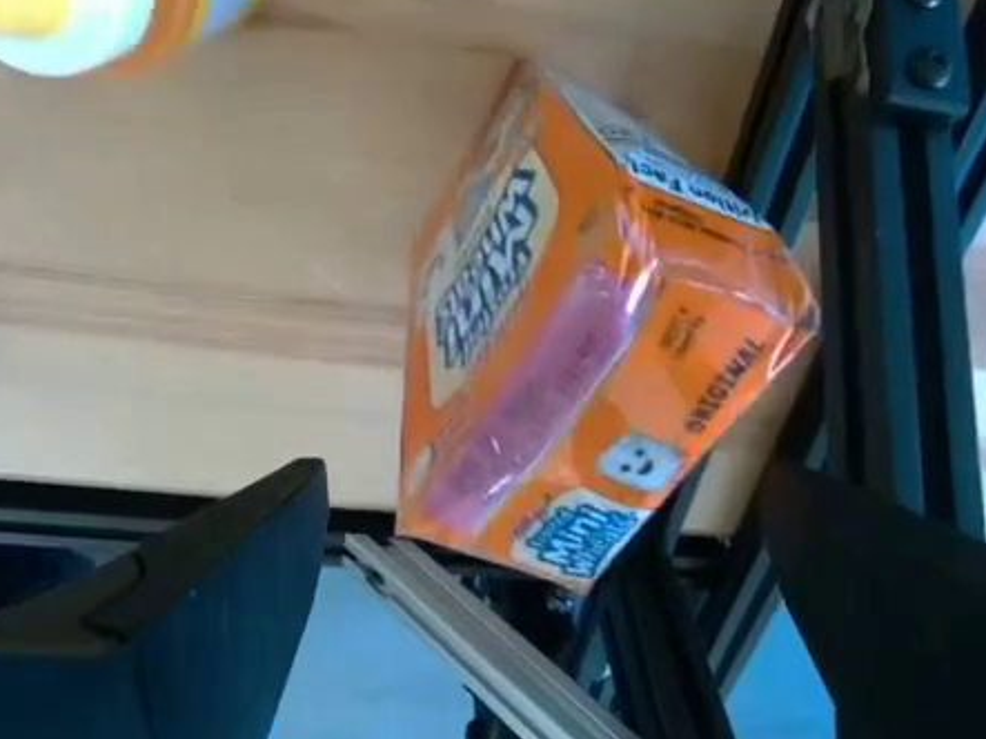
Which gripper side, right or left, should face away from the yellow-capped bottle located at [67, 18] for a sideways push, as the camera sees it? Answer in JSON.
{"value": "right"}
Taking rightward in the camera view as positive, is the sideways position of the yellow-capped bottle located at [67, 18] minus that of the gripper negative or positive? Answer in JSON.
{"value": "negative"}
